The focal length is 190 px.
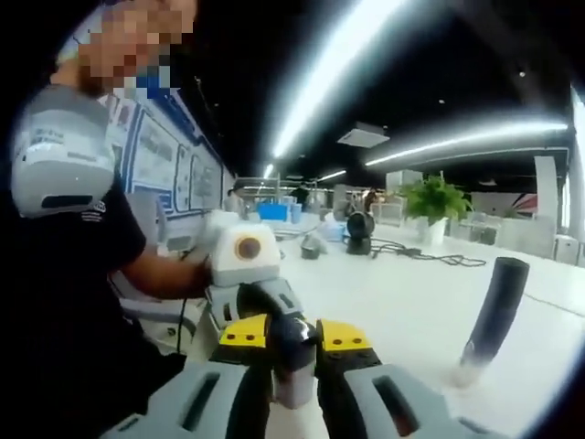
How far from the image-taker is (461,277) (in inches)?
13.52

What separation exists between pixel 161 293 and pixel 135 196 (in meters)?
1.01

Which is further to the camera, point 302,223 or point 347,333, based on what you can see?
point 302,223

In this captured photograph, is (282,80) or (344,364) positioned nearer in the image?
(344,364)

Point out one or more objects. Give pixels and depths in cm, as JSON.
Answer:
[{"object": "table", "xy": [403, 311], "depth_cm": 24.9}, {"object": "plant", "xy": [435, 196], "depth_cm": 68.5}, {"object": "fan", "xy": [357, 228], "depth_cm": 60.6}]

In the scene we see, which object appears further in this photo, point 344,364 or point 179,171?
point 179,171

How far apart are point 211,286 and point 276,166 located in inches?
217.72

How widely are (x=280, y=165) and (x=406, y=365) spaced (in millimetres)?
5613

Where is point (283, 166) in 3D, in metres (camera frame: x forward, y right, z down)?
(5.381, -0.513, -1.664)

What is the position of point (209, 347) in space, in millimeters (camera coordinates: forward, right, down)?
(168, -103, 137)

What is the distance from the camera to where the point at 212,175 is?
410.2 centimetres

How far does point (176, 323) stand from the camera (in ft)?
1.05

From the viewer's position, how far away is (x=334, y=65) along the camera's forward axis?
1762mm

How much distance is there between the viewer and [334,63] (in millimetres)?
1729

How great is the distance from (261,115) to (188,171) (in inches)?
66.52

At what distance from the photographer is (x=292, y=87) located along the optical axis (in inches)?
91.43

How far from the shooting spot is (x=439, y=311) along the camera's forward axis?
0.23m

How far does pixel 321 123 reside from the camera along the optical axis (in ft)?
11.30
